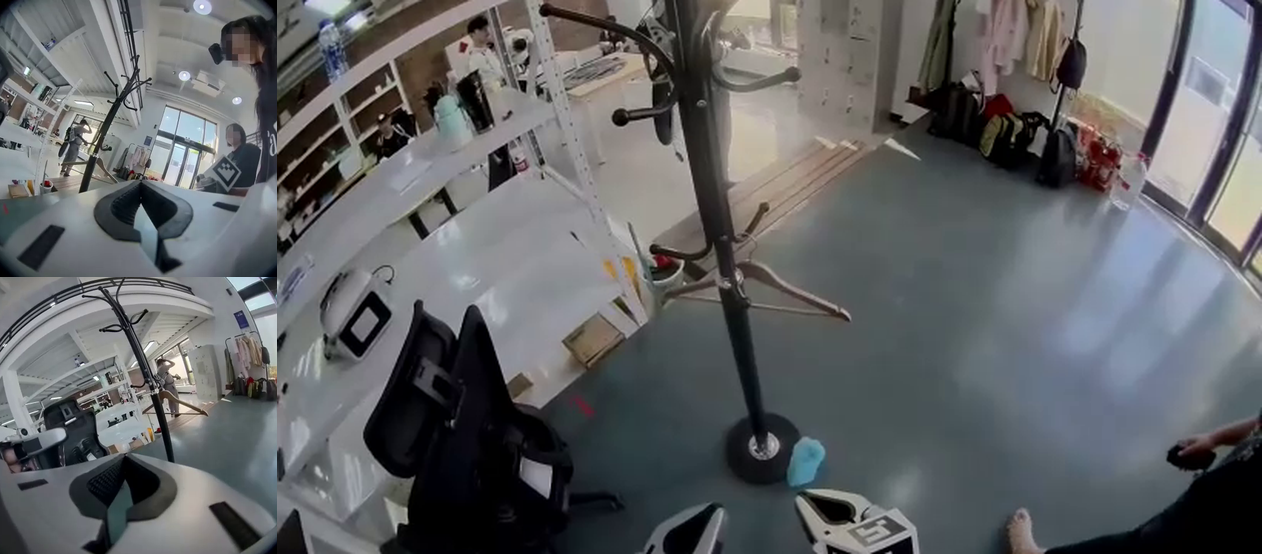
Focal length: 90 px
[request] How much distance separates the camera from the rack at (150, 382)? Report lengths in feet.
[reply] 1.5 feet
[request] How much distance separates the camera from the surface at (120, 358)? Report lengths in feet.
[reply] 3.7 feet
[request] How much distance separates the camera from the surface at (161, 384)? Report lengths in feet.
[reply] 7.7 feet
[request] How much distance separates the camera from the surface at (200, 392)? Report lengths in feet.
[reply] 10.3 feet
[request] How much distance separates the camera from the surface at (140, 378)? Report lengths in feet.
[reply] 18.8 feet
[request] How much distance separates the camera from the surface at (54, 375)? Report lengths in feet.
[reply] 7.9 feet
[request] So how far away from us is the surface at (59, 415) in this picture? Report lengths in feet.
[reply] 1.6 feet
